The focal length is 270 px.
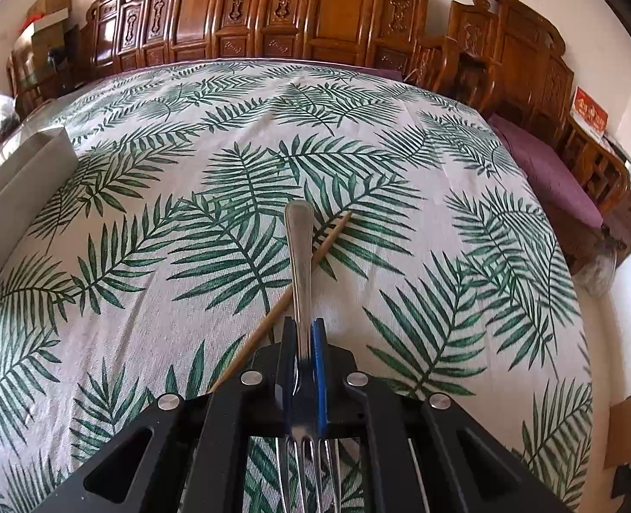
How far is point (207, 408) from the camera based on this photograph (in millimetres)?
61

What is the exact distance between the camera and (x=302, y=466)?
0.086m

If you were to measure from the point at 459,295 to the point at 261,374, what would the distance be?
13.2 cm

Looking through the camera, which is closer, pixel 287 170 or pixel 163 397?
pixel 163 397

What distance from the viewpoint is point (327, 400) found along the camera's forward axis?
0.234 ft

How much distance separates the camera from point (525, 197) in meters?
0.242

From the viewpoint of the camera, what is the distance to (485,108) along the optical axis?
46.9cm

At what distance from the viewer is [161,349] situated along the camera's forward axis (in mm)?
112

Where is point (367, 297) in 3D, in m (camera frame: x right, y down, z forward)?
(0.029, 0.022, 0.144)

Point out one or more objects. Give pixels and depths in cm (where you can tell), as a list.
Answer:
- grey box [15,195]
- metal fork [299,246]: 15.2 cm
- single wooden chopstick [281,305]: 13.6 cm

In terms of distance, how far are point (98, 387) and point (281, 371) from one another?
0.351 ft

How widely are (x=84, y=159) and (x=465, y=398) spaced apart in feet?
1.333

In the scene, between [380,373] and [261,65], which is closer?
[380,373]

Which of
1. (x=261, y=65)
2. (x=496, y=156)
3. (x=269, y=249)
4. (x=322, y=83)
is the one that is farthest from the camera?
(x=261, y=65)

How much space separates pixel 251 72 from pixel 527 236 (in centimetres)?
47.9

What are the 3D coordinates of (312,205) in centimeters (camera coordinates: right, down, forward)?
(-0.2, -3.5, 18.3)

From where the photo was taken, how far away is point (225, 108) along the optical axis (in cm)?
27.6

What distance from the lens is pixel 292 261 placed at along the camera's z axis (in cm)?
14.8
